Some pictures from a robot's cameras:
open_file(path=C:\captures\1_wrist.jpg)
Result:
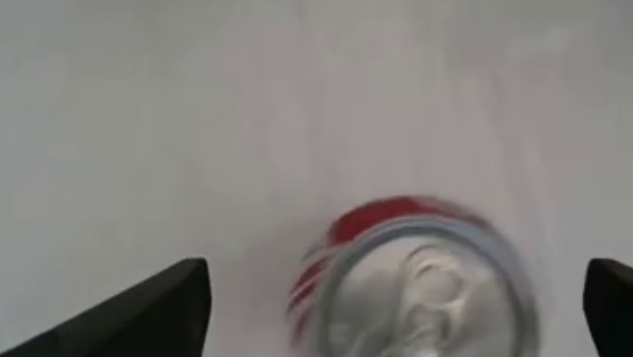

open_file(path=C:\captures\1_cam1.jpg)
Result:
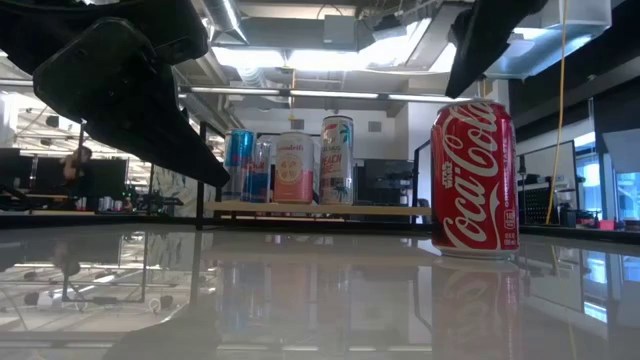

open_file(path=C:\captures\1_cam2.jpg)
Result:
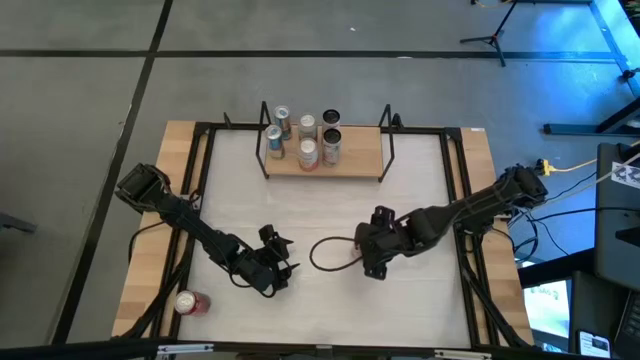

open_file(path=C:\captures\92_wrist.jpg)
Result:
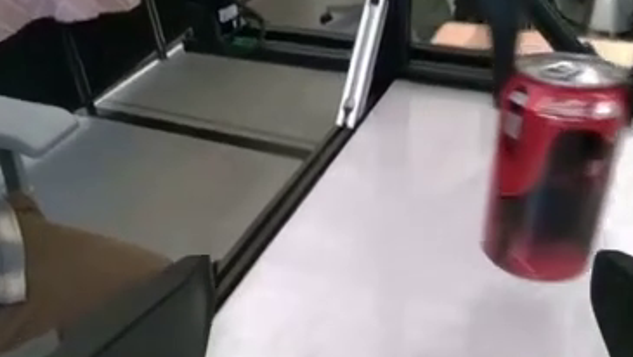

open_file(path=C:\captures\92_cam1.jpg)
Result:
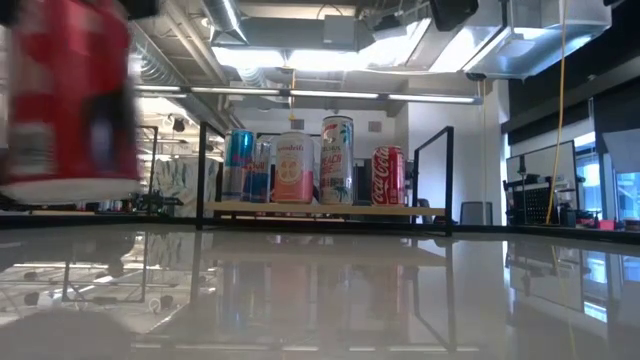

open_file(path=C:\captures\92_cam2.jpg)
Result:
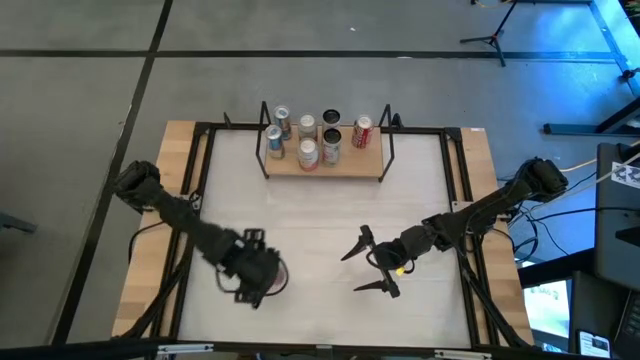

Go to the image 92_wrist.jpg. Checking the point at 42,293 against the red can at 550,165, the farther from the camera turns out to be the point at 42,293.
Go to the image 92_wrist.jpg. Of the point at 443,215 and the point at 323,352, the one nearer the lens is the point at 323,352.
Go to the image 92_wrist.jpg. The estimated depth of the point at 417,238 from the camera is 415 mm.
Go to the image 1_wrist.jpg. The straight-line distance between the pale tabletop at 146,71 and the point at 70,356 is 207 mm.
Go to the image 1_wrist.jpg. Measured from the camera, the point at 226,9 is 260 mm away.
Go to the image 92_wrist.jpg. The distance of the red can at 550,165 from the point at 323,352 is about 171 mm.
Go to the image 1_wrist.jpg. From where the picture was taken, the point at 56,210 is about 252 mm away.
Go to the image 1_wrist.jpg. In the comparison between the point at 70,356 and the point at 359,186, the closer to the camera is the point at 70,356.
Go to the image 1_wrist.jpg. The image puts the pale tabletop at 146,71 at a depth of 257 mm.
